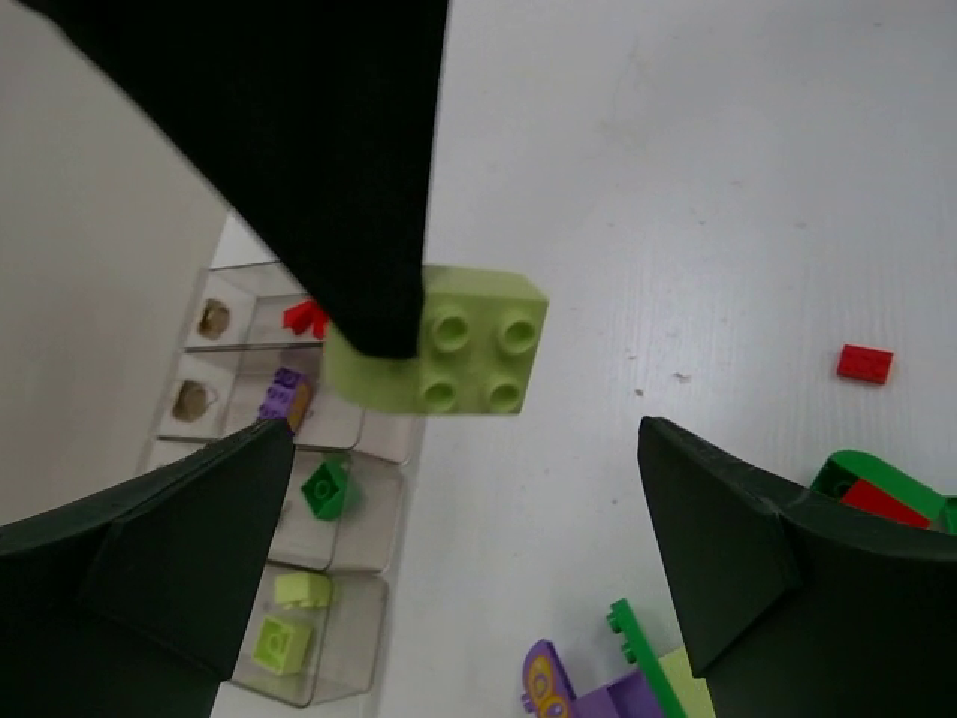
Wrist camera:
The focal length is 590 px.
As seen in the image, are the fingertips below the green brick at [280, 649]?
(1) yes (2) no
2

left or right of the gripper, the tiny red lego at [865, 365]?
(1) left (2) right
2

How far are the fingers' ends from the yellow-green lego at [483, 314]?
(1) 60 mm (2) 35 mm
2

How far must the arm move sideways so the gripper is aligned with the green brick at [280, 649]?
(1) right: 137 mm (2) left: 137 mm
2

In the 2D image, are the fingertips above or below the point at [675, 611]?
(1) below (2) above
2

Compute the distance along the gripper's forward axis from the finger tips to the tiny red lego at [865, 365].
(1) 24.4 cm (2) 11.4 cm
2

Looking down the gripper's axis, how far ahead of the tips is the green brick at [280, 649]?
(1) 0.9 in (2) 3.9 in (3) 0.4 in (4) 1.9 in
1

